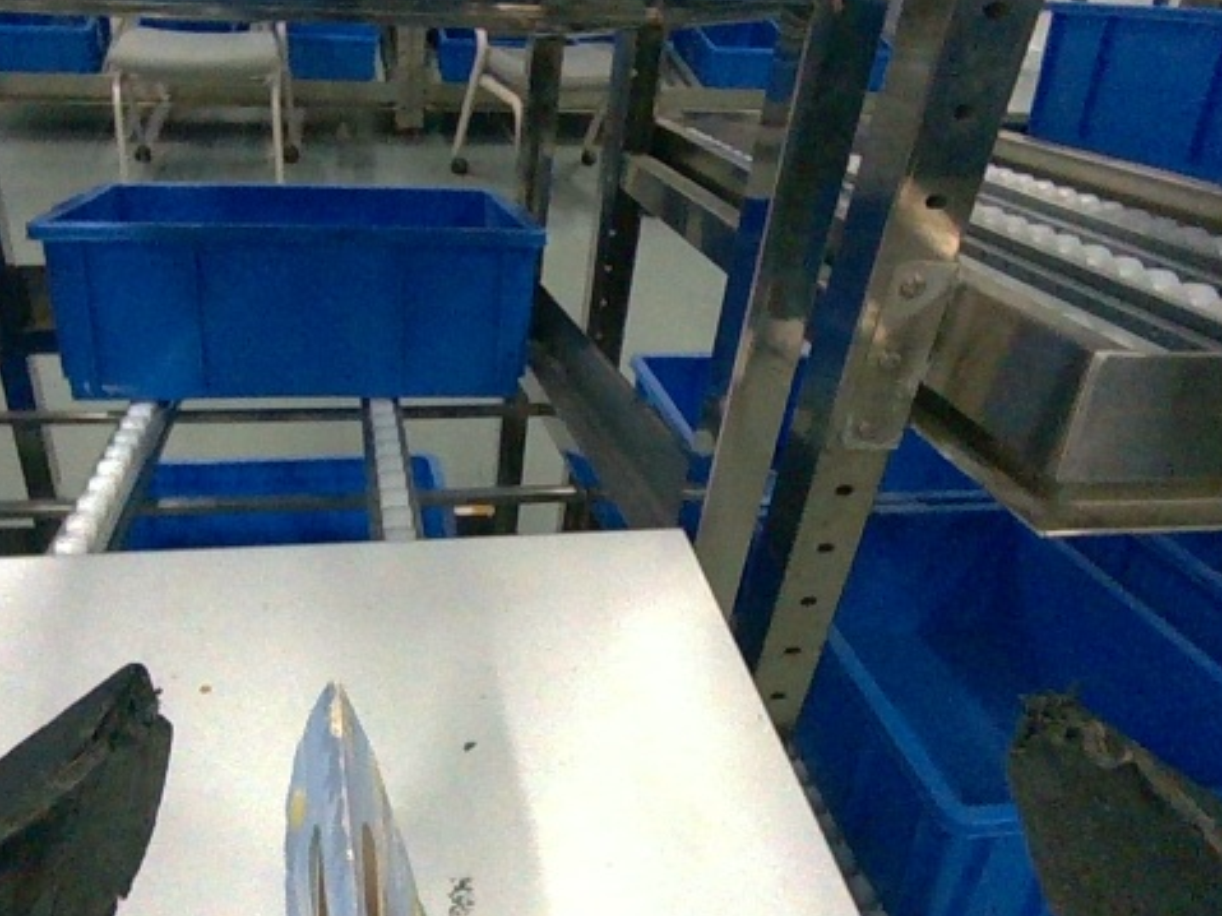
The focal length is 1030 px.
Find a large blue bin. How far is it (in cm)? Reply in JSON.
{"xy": [190, 289], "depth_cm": 95.4}
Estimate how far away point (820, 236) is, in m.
0.539
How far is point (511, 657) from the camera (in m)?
0.535
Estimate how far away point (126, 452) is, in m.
0.882
